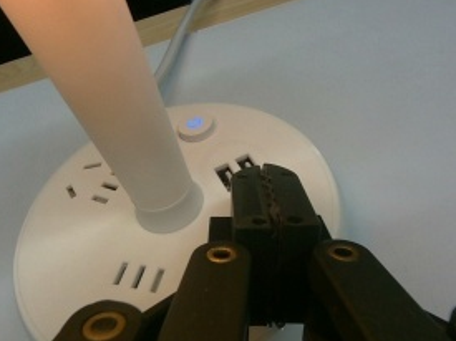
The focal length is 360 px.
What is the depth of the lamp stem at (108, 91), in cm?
8.2
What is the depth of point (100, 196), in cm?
13.4
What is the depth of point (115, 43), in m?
0.07
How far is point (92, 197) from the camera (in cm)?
13.4
